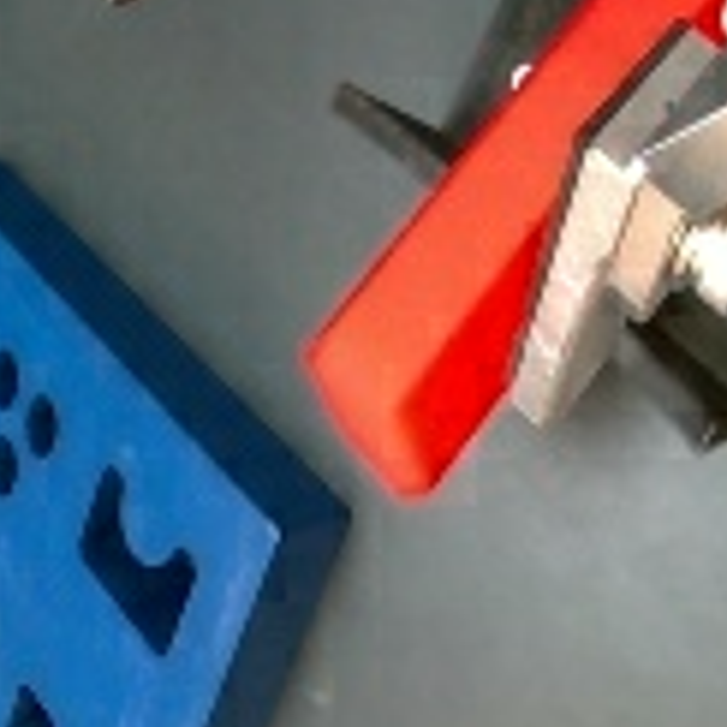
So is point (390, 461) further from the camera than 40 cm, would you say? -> no
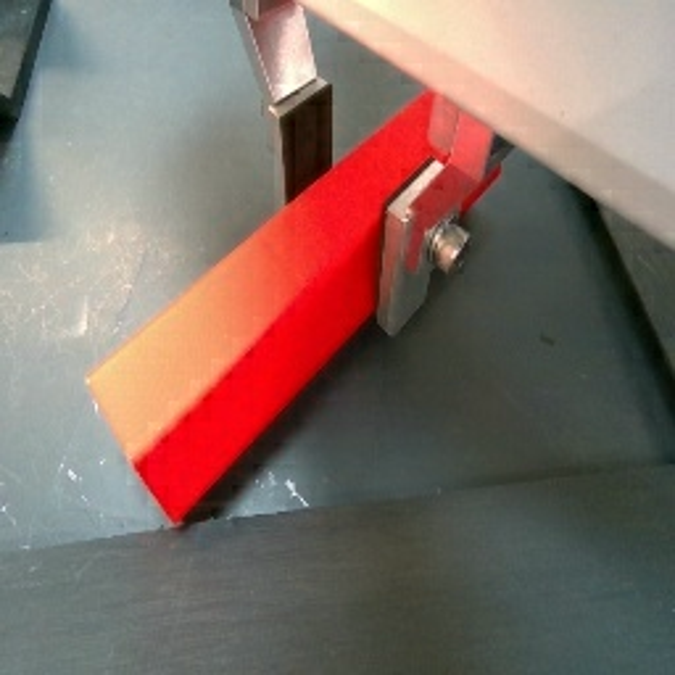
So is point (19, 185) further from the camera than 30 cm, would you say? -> no
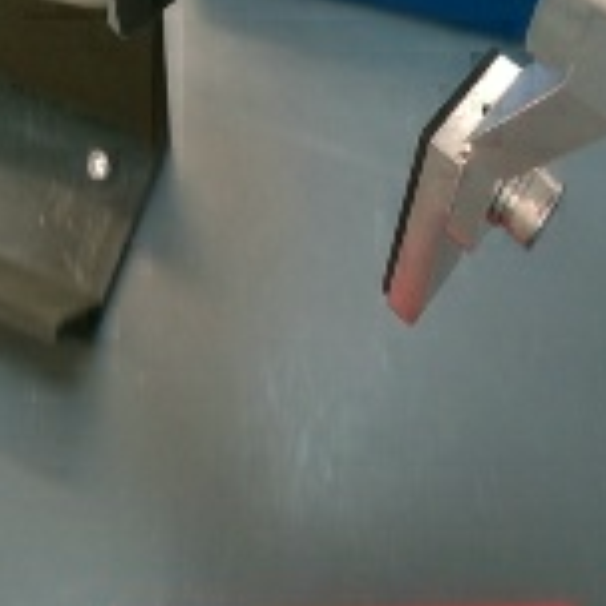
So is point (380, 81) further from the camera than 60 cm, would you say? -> no
